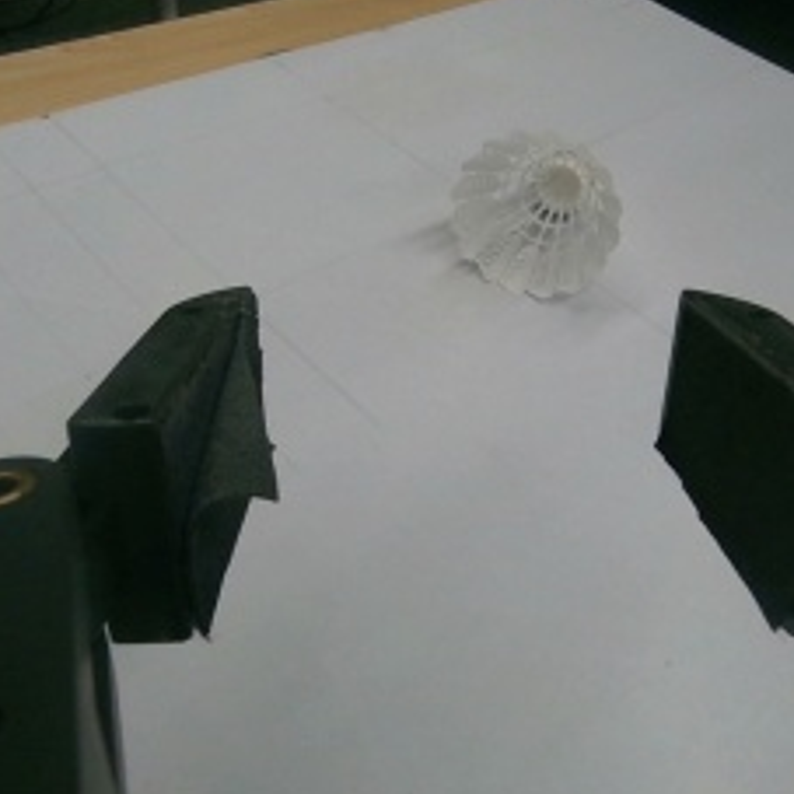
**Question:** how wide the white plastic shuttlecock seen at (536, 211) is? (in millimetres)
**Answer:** Roughly 62mm.

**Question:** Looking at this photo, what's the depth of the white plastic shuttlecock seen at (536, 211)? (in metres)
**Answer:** It's roughly 0.293m from the lens.

